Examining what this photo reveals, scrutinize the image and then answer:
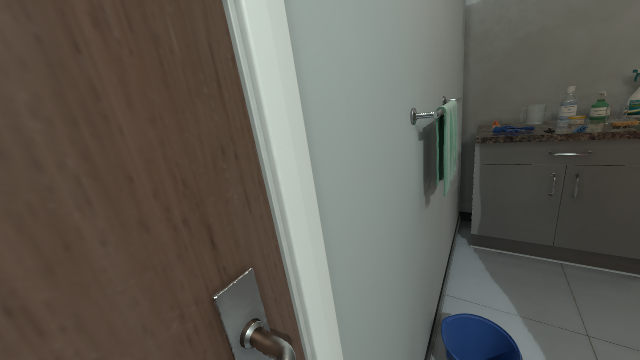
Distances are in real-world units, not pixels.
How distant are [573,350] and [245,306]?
5.317 feet

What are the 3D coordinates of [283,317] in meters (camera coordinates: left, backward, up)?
(0.042, -0.272, -0.157)

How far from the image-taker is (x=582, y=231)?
1.404m

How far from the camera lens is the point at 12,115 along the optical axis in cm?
11.0

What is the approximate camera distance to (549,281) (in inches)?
56.74

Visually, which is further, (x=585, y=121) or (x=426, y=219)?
(x=585, y=121)

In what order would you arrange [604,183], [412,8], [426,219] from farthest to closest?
1. [604,183]
2. [426,219]
3. [412,8]

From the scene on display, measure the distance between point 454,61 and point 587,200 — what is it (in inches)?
42.88

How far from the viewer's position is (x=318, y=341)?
12.24 inches

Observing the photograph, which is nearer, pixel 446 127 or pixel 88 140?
pixel 88 140

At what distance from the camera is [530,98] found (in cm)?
169.2

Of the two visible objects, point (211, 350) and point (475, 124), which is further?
point (475, 124)

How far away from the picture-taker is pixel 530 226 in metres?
1.538

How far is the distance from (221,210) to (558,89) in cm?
228.2

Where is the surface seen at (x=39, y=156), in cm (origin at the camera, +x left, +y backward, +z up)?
(13.8, -11.7, 1.2)

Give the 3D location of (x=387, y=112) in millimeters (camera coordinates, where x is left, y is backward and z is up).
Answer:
(-145, -511, 145)

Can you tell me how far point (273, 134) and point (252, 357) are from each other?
21.6cm

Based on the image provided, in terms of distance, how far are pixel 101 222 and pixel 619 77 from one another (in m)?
2.428

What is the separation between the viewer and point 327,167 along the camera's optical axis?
32.8cm

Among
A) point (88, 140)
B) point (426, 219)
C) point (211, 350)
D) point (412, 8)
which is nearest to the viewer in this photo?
point (88, 140)

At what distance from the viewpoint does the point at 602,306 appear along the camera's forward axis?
1.246 meters

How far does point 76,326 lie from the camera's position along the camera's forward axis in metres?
0.131

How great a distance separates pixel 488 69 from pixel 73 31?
7.440 feet
